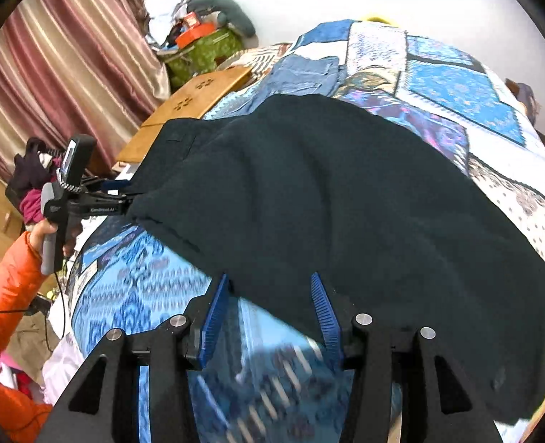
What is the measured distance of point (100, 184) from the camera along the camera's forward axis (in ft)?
0.955

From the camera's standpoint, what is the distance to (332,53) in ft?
1.492

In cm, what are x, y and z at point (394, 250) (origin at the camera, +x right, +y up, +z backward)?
(7.4, -1.7, -11.9)

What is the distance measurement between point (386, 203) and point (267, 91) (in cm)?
42.6

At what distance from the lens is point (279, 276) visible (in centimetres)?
12.1

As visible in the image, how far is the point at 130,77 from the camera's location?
109.0 centimetres

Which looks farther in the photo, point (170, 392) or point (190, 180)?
point (190, 180)

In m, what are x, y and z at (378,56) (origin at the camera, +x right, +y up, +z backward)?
(0.272, 0.420, -0.395)

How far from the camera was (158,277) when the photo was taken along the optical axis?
135mm

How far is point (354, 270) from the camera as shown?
116mm

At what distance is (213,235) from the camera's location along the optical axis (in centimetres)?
14.7

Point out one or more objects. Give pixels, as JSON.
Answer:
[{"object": "orange sleeve", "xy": [9, 292]}, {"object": "striped curtain", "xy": [59, 65]}]

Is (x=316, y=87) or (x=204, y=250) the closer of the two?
(x=204, y=250)

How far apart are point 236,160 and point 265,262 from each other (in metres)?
0.104

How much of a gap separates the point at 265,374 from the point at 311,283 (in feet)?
0.178

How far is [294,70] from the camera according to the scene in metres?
0.439

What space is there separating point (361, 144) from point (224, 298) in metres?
0.161

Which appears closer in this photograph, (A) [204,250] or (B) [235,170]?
(A) [204,250]
